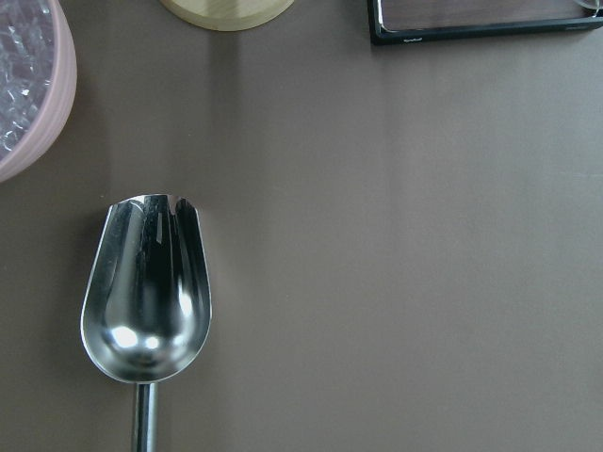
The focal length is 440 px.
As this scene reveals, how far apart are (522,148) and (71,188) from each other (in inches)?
15.44

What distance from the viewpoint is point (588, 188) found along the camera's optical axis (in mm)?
390

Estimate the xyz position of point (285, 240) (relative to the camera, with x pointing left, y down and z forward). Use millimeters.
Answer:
(15, 14, 376)

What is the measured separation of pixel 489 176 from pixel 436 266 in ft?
0.302

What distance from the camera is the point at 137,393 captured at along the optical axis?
0.326m

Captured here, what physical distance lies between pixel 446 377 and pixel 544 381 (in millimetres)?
90

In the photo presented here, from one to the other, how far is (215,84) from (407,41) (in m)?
0.170

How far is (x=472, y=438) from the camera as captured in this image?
385mm

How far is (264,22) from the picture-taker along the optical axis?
373 mm

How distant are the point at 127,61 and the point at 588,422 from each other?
516 mm

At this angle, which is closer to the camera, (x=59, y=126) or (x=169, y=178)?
(x=59, y=126)

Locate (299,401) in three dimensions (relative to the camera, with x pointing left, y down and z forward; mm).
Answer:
(3, 153, 376)

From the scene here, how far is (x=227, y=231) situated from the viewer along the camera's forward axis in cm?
37.3

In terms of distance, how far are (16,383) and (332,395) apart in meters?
0.266

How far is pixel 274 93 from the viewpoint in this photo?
0.375 m

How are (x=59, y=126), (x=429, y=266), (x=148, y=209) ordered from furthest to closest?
(x=429, y=266)
(x=148, y=209)
(x=59, y=126)

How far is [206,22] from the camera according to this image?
0.366 metres

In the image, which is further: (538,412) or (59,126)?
(538,412)

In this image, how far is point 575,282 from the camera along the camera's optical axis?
39.0 cm

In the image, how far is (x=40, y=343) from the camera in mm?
364

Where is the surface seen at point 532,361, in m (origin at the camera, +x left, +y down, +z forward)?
(-0.205, 0.122, 0.388)

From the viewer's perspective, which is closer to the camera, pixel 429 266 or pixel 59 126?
pixel 59 126

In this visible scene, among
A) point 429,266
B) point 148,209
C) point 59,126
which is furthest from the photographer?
point 429,266
